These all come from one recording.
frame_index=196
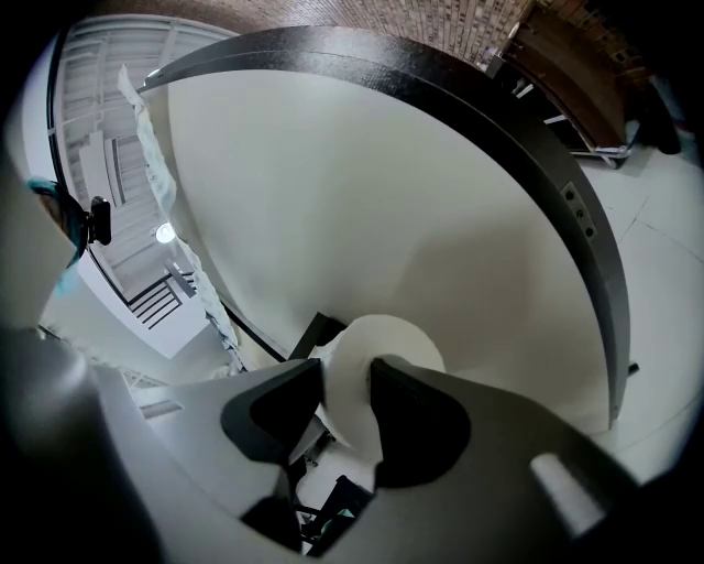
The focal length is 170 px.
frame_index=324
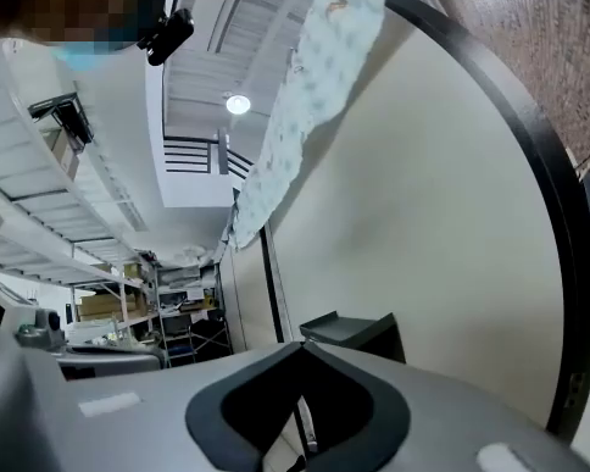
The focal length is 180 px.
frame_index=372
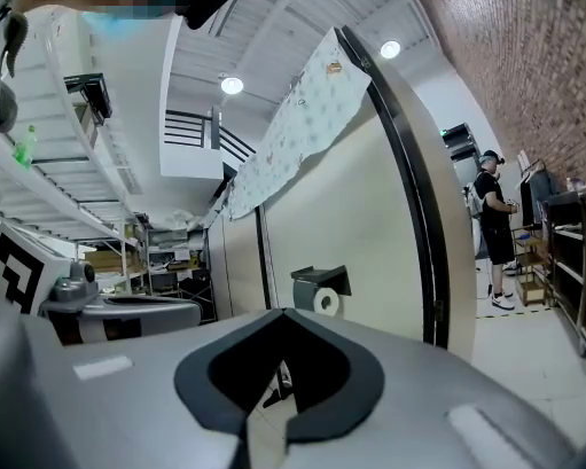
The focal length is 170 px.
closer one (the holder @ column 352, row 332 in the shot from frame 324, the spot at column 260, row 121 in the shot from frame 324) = The holder @ column 352, row 332 in the shot from frame 324
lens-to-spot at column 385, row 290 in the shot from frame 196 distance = 13 cm
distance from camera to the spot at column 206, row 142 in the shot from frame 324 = 309 cm
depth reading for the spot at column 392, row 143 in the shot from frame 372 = 33 cm
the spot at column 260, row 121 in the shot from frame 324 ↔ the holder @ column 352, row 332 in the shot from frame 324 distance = 520 cm
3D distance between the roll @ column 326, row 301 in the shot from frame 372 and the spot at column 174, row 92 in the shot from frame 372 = 539 cm
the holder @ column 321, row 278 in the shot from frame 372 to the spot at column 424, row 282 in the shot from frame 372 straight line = 25 cm
